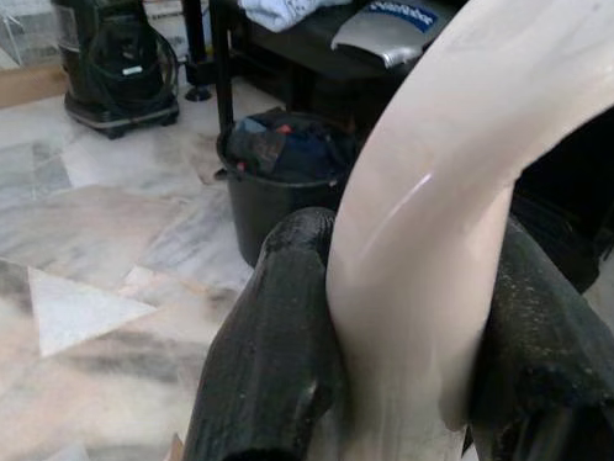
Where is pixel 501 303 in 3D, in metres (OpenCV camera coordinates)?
(0.025, 0.009, 0.062)

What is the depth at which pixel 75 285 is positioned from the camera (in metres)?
1.037

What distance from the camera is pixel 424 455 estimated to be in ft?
0.245

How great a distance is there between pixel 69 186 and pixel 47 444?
667 millimetres

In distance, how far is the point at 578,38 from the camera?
69 millimetres

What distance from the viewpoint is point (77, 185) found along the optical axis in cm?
127.3

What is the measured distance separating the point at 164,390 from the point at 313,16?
79.2cm

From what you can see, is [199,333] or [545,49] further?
[199,333]

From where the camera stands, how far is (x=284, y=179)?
0.927 metres

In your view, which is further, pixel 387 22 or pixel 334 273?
pixel 387 22

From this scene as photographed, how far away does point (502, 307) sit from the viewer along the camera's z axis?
6.2cm

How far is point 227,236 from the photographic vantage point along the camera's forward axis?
1.175 meters

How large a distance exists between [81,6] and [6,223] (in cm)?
58.2

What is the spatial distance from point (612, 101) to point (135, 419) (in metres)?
0.909

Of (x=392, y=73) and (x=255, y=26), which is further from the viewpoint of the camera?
(x=255, y=26)

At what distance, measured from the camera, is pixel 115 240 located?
113.9 centimetres

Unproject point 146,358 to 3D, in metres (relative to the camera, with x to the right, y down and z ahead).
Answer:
(-0.296, 0.234, 0.926)
